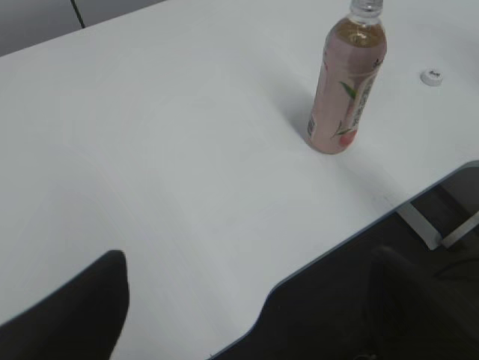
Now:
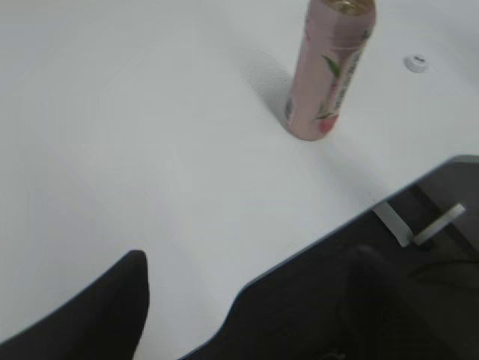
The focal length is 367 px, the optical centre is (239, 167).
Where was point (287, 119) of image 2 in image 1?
[310, 136]
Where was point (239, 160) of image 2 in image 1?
[268, 173]
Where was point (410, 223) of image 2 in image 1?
[439, 226]
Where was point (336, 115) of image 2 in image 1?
[354, 131]
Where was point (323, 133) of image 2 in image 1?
[343, 146]
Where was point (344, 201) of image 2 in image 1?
[364, 208]
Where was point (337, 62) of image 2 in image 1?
[352, 87]
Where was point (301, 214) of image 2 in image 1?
[325, 221]
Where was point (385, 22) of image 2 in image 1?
[400, 38]
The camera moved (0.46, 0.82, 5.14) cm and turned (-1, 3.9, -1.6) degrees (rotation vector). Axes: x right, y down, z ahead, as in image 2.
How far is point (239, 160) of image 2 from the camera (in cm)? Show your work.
Match in image 1: (268, 173)
Lens distortion: small
With the camera's turn undone = (268, 173) rotated by (1, -3.9, 1.6) degrees = (243, 167)
Disparity in y = 167 - 160 = 7 px, too small to triangulate
Estimated depth ≈ 40.9 cm
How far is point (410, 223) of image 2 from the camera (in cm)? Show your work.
Match in image 1: (439, 226)
Lens distortion: small
With the camera's turn undone = (439, 226) rotated by (1, -3.9, 1.6) degrees = (406, 223)
Disparity in x = 406 - 410 = -4 px, too small to triangulate
Estimated depth ≈ 127.4 cm
